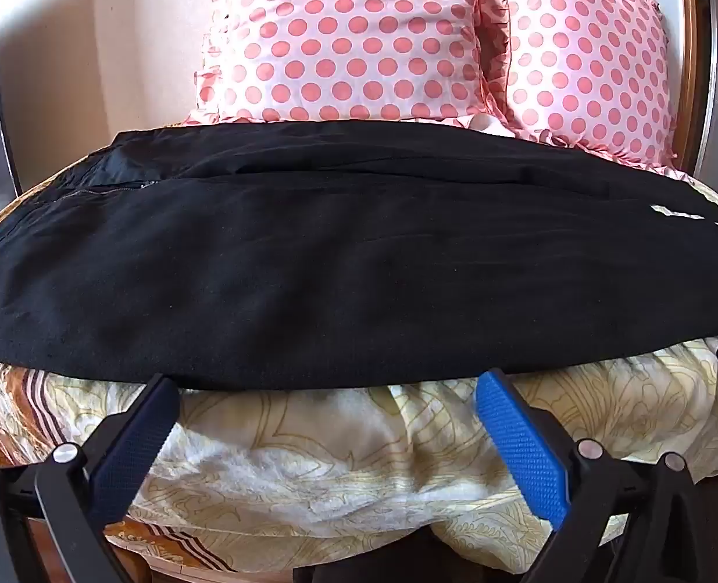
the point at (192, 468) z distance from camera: 4.1 inches
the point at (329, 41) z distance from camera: 16.4 inches
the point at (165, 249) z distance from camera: 6.7 inches
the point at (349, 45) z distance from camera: 16.5 inches
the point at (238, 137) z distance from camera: 14.1 inches
